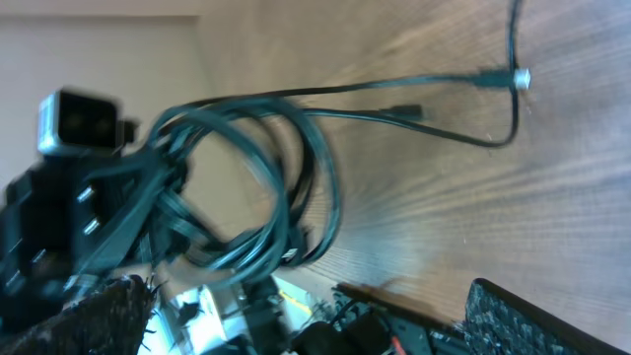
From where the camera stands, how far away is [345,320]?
1.946 ft

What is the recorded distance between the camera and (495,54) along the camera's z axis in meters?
0.278

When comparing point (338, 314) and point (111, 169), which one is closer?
point (111, 169)

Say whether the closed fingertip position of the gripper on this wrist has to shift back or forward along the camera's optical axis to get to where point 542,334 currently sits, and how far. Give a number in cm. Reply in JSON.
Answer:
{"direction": "back", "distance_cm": 3.0}

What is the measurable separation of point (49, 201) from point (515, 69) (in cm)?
35.7

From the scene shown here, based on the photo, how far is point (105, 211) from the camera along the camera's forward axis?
7.42 inches

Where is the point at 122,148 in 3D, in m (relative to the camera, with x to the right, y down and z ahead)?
(-0.145, -0.021, 0.242)

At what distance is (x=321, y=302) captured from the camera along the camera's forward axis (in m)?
0.753

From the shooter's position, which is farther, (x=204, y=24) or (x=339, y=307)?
(x=204, y=24)

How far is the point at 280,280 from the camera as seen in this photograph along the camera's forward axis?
0.973 m

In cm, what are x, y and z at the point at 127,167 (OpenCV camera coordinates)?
(-10.5, -0.5, 18.1)

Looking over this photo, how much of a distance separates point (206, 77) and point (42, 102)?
41.2cm

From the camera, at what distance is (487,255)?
34.4 centimetres

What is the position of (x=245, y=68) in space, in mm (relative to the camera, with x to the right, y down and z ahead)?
(-155, -246, 732)

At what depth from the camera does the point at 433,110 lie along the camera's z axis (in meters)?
0.348

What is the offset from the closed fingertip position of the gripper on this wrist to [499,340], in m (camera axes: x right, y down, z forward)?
(0.048, 0.007, -0.014)

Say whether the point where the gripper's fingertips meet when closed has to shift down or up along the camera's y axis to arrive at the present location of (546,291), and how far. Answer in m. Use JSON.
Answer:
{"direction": "down", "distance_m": 0.075}

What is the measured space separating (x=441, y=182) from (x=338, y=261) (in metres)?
0.322

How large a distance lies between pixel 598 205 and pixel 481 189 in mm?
94

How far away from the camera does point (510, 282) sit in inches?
13.00

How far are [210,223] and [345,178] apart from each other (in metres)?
0.567

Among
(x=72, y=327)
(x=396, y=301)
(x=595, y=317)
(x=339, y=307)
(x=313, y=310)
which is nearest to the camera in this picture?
(x=72, y=327)

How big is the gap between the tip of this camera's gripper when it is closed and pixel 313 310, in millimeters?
784

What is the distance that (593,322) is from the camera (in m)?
0.277

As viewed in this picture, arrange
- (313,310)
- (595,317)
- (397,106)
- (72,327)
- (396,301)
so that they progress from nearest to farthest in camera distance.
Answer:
(72,327), (595,317), (397,106), (396,301), (313,310)

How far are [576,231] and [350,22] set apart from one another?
33.3 centimetres

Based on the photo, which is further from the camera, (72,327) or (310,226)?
(310,226)
